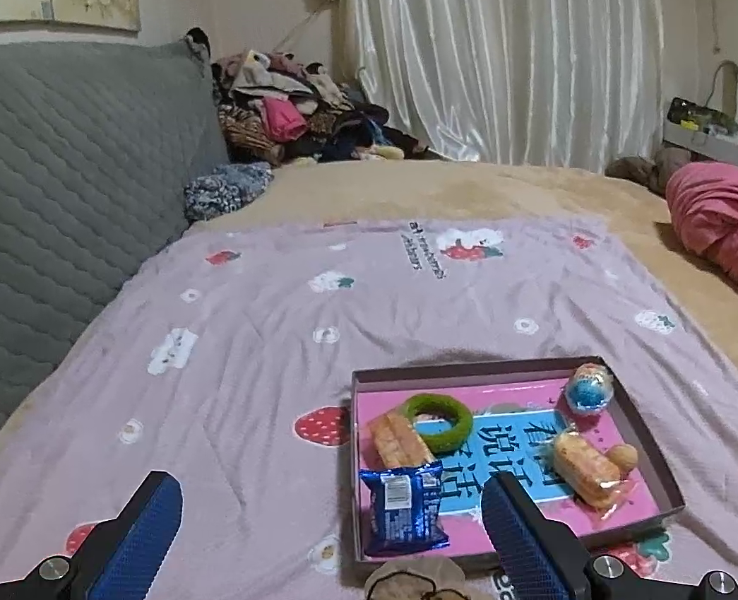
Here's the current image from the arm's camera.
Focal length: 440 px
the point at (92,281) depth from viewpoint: 0.705 m
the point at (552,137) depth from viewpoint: 2.475 m
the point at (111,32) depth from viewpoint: 1.109 m
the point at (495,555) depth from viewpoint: 0.277 m
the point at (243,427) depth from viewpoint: 0.426 m
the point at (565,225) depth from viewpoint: 0.928 m
